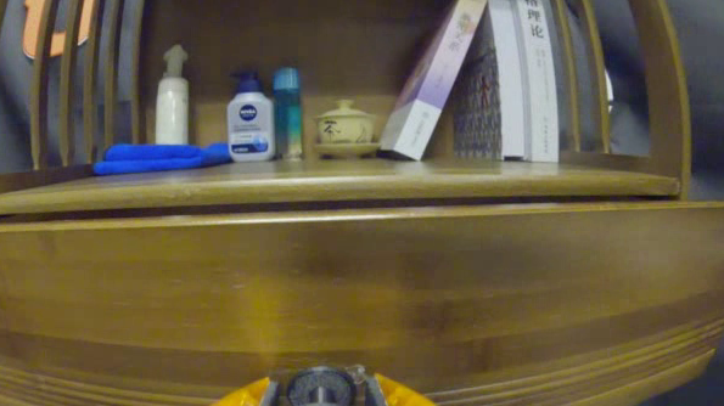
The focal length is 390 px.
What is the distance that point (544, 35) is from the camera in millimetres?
363

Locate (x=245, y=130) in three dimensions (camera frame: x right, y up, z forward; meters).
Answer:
(-0.148, 0.109, 0.481)

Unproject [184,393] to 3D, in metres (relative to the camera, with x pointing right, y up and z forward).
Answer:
(-0.080, -0.099, 0.145)

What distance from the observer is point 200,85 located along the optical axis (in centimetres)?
50.2

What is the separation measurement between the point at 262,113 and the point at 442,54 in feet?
0.790

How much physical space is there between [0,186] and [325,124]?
35.9cm

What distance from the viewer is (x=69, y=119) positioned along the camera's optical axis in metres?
0.311

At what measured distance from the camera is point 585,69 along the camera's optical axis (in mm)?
343

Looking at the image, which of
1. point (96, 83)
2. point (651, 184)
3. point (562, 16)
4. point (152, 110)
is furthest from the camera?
point (152, 110)

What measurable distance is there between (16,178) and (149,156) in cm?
16.0

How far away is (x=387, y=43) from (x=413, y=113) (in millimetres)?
213

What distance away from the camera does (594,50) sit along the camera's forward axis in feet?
0.960

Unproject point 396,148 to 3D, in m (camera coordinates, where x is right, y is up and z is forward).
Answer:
(0.034, 0.061, 0.383)

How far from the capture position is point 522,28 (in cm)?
36.2

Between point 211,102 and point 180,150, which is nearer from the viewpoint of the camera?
point 180,150

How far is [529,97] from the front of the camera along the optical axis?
0.375m

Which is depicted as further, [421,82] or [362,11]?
[362,11]

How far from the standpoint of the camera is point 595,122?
0.320 metres

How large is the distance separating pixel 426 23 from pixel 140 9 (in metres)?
0.423

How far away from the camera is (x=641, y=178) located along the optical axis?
0.727ft

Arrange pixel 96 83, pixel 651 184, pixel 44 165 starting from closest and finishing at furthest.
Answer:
pixel 651 184 < pixel 44 165 < pixel 96 83

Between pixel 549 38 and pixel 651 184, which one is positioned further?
pixel 549 38

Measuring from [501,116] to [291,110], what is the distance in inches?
10.43
